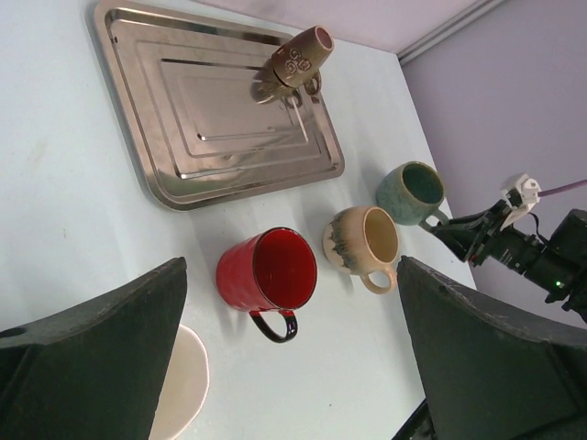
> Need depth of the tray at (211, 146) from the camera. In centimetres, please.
Approx. 45.9 centimetres
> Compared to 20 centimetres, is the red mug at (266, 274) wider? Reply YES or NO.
NO
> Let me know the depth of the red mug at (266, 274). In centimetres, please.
Approx. 45.6 centimetres
